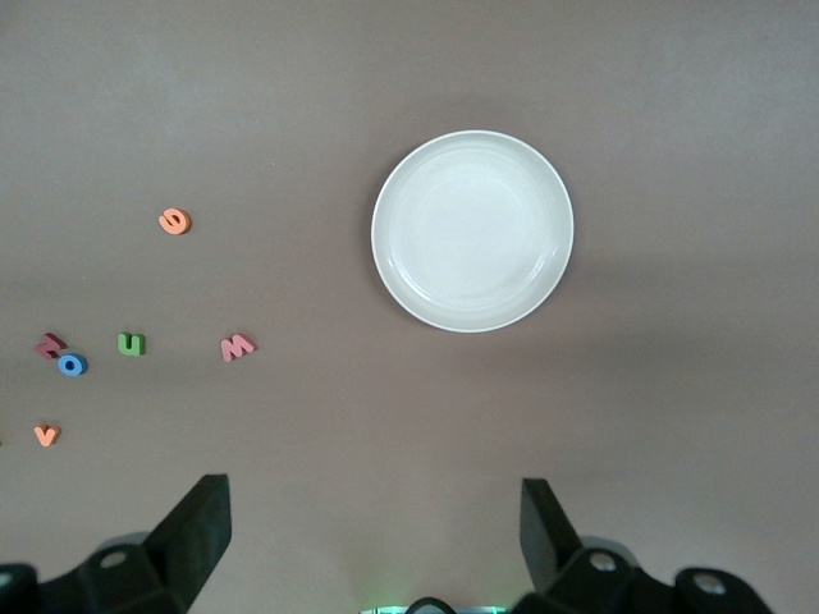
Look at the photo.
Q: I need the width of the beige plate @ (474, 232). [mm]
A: 198 mm
